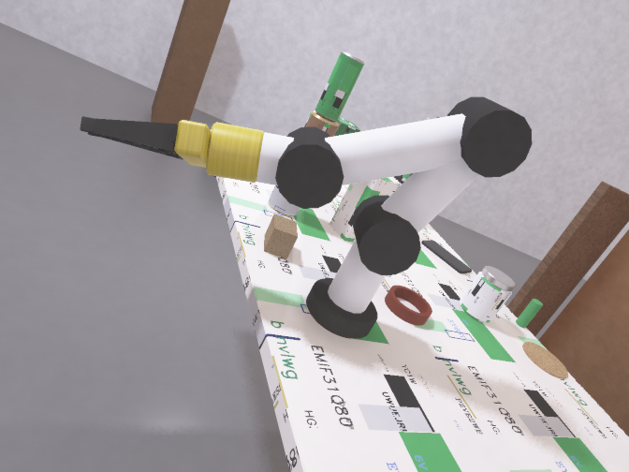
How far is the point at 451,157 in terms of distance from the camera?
2.061 feet

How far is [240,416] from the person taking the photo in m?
1.474

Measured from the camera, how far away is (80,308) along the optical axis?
1.579 meters

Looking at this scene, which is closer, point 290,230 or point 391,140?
point 391,140

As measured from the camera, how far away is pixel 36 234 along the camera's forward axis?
5.924 ft

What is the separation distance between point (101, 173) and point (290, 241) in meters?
1.930

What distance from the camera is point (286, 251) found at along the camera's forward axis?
86.1 cm

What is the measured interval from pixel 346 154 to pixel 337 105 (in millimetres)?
357

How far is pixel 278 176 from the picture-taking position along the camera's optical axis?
618 millimetres

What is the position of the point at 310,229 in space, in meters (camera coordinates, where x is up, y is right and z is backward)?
(0.014, -0.009, -1.036)

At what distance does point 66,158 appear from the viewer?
7.897ft

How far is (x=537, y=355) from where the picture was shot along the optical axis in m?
0.978

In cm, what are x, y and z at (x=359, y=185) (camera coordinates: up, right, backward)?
(11.4, 10.3, -104.1)

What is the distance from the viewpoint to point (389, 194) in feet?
3.446

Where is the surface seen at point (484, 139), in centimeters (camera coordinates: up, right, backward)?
(12.8, 22.4, -60.0)

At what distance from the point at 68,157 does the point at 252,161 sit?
218.0 cm

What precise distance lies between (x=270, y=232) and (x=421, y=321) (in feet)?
1.082

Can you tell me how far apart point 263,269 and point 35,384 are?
891mm

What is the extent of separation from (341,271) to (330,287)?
0.037m
